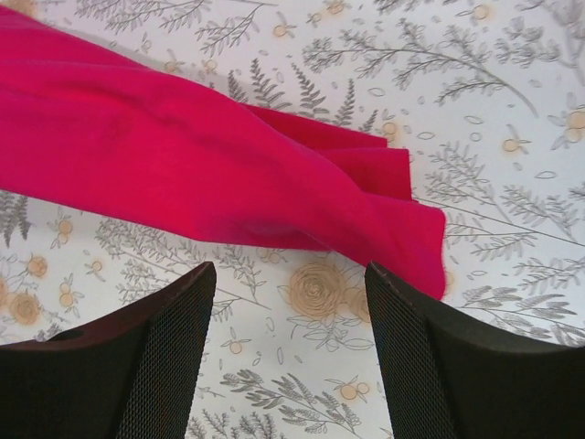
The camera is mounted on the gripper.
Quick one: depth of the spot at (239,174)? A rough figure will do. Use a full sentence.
The spot at (239,174) sits 22 cm from the camera.
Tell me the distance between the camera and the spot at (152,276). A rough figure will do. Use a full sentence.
In this image, the depth of the spot at (152,276) is roughly 28 cm.
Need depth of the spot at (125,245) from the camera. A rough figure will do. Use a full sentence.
Measured from the camera, the spot at (125,245) is 29 cm away.
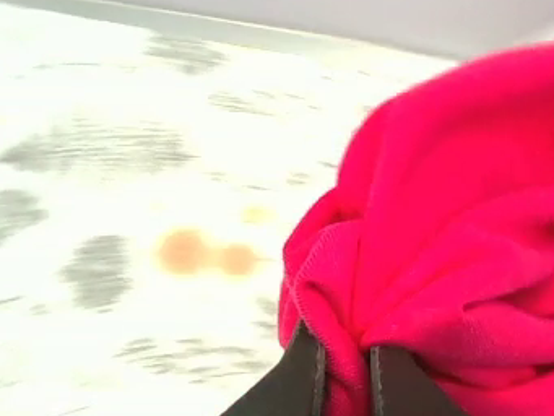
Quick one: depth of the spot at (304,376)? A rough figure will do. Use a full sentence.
The spot at (304,376) sits 10 cm from the camera.
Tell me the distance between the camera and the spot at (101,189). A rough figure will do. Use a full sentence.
In this image, the depth of the spot at (101,189) is roughly 49 cm.
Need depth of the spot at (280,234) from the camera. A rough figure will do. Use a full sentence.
Measured from the camera, the spot at (280,234) is 46 cm away.
